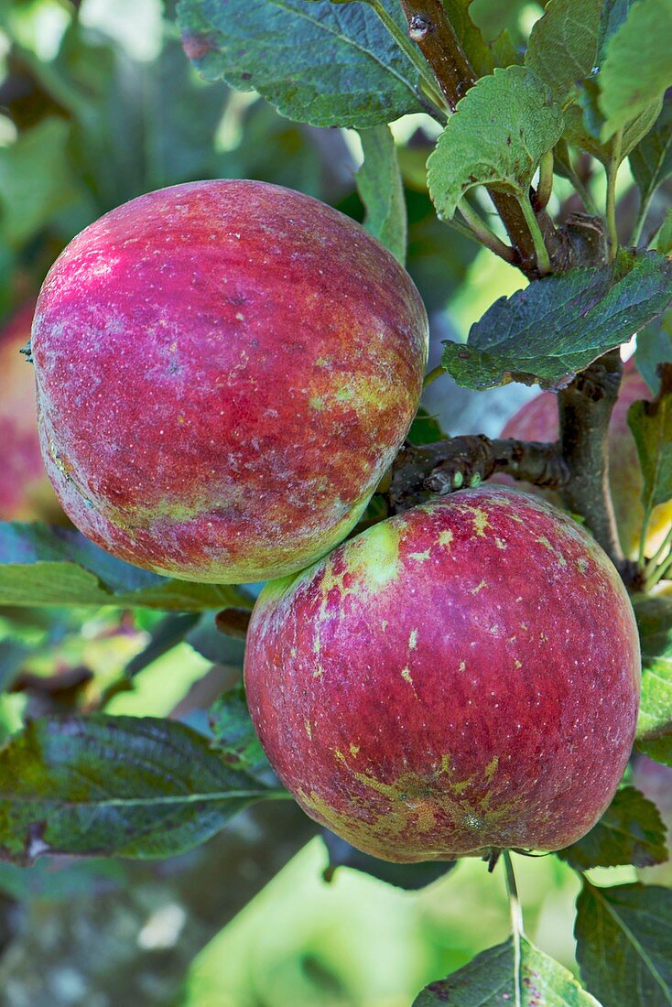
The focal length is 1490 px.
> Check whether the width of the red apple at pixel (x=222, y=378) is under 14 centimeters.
yes
